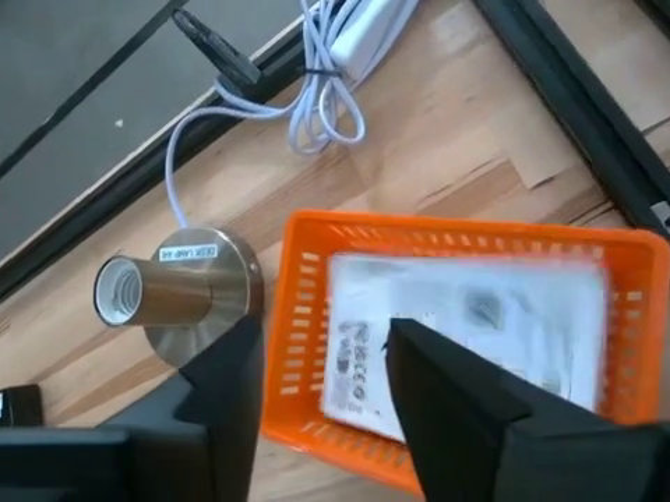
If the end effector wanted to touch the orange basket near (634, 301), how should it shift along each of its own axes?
right by 0.120 m / down by 0.020 m / forward by 0.056 m
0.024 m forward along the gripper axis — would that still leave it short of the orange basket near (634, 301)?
yes
